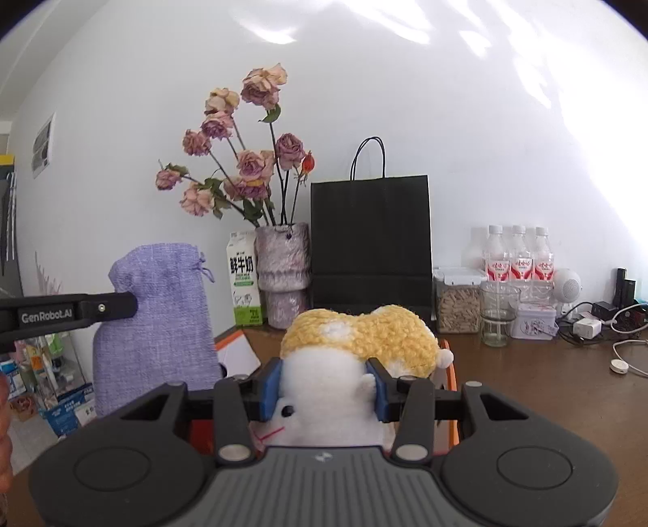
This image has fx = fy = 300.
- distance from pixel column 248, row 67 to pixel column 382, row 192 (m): 0.572
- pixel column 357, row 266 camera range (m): 0.621
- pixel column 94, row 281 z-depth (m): 1.080
